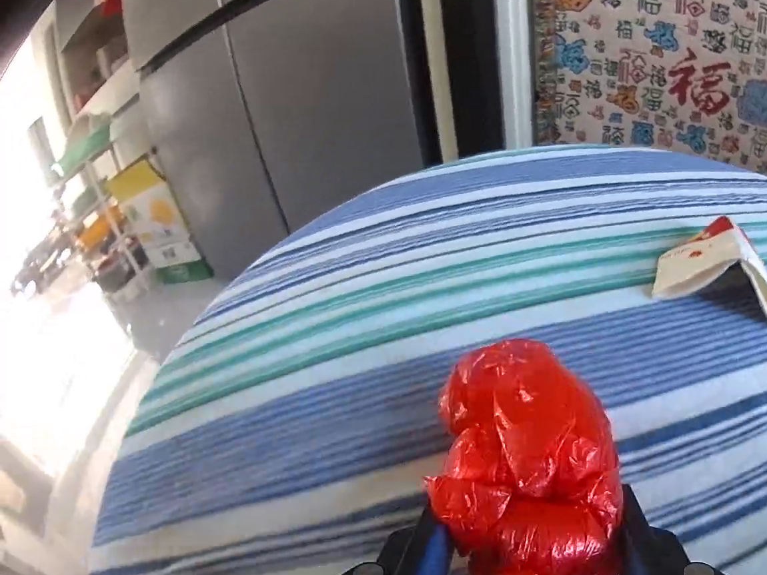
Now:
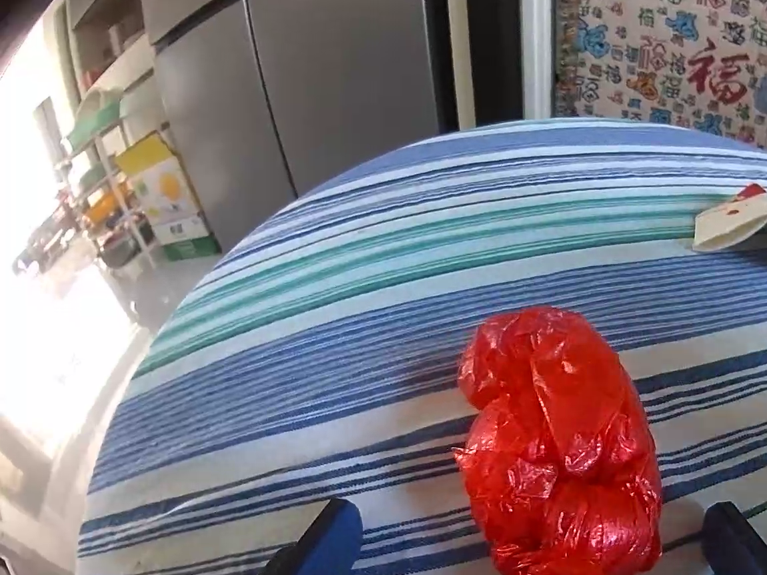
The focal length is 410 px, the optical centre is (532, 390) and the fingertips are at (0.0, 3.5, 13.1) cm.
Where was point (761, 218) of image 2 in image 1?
[722, 263]
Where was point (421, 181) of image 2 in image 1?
[385, 230]
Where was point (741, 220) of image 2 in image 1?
[702, 266]
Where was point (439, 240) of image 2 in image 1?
[399, 301]
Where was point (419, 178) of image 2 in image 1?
[384, 227]
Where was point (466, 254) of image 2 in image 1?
[424, 316]
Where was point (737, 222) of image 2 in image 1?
[697, 269]
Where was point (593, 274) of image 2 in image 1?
[548, 334]
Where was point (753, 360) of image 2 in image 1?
[705, 421]
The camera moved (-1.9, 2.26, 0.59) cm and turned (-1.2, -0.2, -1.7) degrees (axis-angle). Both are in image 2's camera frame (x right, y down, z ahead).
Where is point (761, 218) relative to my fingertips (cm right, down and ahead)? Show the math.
Match in image 1: (722, 263)
Lens distortion: too large to triangulate
Estimated depth: about 17.3 cm
Right of the camera: about 11.8 cm
Down from the camera: about -8.8 cm
From the fingertips = (right, down, depth) - fingertips = (11.8, -8.8, 17.3) - (0.0, 3.5, 13.1) = (11.8, -12.3, 4.2) cm
Would closing now pinch that exact spot? no
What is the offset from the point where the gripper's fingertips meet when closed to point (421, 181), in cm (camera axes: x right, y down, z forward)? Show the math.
Match in image 1: (385, 230)
Lens distortion: too large to triangulate
Estimated depth: about 23.0 cm
Right of the camera: about -7.1 cm
Down from the camera: about -13.3 cm
From the fingertips = (right, down, depth) - fingertips = (-7.1, -13.3, 23.0) - (0.0, 3.5, 13.1) = (-7.1, -16.8, 9.9) cm
Would closing now pinch that exact spot? no
